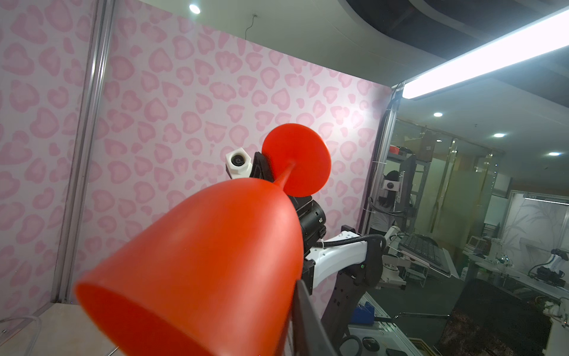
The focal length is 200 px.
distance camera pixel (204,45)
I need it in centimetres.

Around 68.5 centimetres.

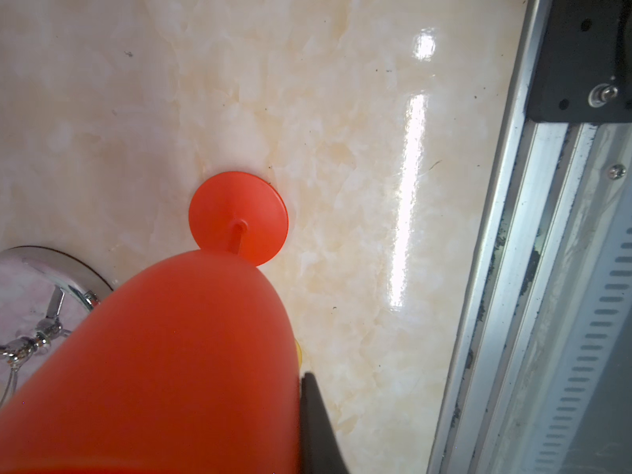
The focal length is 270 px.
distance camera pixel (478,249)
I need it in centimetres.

Around 22.3 centimetres.

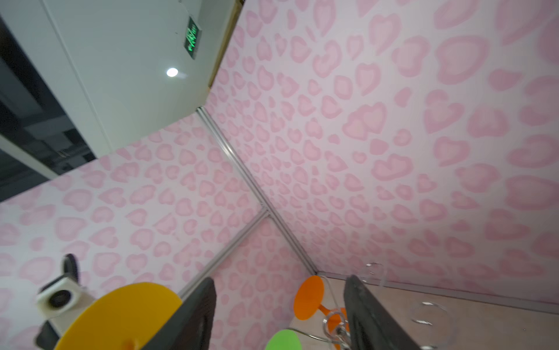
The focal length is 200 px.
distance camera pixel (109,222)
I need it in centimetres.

Around 67.6 centimetres.

